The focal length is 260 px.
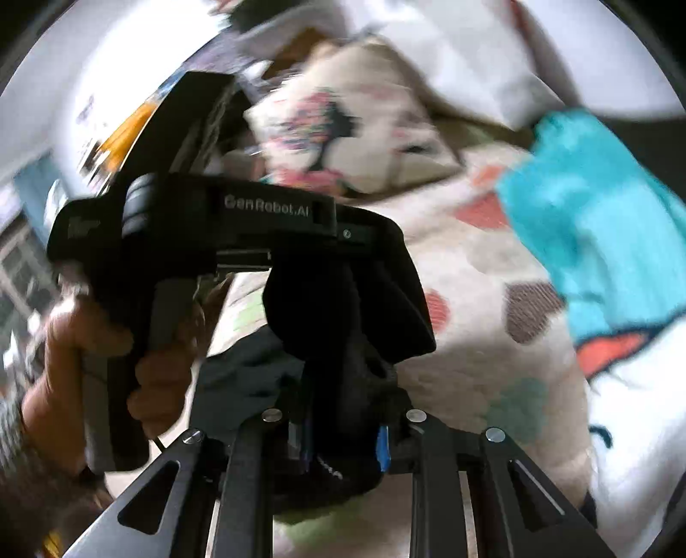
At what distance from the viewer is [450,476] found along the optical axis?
51 mm

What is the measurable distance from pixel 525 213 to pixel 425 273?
14.3cm

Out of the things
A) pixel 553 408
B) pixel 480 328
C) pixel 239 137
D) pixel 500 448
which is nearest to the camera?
pixel 500 448

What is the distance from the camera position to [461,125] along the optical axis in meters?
0.447

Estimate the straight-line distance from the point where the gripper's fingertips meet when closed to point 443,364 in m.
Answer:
0.136

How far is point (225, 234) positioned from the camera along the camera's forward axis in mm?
77

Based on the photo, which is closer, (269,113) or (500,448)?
(500,448)

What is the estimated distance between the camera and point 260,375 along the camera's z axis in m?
0.258

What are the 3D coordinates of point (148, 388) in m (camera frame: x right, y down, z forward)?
(-0.089, 0.043, 0.093)

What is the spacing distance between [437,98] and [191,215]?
59.1 cm

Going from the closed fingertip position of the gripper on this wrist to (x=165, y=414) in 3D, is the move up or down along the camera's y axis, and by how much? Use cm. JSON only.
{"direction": "down", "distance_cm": 2.1}

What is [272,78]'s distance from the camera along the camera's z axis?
73.8 centimetres

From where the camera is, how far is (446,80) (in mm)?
362

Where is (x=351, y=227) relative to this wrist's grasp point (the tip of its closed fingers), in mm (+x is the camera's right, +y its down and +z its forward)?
(5, -71, 1)

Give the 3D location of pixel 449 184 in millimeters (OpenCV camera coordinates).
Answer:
(190, -191, 397)

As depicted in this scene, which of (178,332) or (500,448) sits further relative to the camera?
(178,332)

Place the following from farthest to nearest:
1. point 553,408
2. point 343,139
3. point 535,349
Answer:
point 343,139
point 535,349
point 553,408

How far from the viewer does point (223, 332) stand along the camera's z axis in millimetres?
428

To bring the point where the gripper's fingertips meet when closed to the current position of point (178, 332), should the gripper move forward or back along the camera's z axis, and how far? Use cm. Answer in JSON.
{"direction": "back", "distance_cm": 2.4}

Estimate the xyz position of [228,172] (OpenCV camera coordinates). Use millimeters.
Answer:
(-404, -447, 825)

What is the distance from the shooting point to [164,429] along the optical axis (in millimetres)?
95

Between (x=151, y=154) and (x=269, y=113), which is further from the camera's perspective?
(x=269, y=113)

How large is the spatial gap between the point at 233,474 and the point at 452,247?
328 millimetres

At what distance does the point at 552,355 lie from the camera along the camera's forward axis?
0.168 metres

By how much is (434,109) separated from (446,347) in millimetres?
540

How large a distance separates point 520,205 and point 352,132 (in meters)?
0.320
